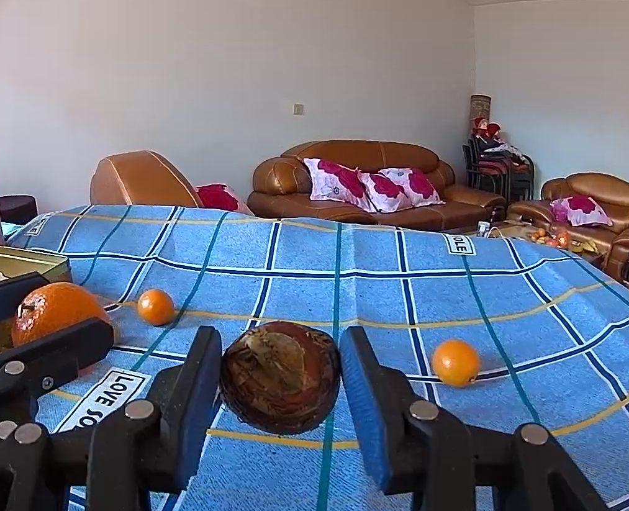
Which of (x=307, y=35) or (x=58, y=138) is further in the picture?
(x=307, y=35)

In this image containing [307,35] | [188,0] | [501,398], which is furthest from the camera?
[307,35]

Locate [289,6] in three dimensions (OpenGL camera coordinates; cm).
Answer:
(-15.8, 200.1, -259.9)

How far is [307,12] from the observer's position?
2.697 metres

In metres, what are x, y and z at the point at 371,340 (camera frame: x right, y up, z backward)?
(0.052, -0.076, -0.334)

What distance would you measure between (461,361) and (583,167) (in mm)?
4036

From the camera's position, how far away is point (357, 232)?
0.472 metres

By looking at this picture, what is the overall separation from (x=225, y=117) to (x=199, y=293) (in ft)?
8.216

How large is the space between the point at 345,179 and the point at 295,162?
1.351 ft

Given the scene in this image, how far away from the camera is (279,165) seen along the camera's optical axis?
2696mm

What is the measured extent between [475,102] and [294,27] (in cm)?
252.1

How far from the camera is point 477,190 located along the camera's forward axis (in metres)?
3.387

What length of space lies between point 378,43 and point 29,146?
3.063 meters

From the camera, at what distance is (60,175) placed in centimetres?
207.4

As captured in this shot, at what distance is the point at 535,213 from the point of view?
2862 millimetres

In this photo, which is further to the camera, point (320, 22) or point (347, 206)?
point (320, 22)

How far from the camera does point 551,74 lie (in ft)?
10.500

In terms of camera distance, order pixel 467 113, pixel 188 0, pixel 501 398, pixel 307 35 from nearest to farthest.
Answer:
pixel 501 398 < pixel 188 0 < pixel 307 35 < pixel 467 113

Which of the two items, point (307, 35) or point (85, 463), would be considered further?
point (307, 35)

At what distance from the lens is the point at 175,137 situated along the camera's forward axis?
8.041 ft

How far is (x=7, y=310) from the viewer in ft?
0.425

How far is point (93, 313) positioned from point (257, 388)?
79mm

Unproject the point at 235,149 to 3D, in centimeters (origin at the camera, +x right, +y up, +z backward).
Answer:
(-58.2, 78.8, -272.8)
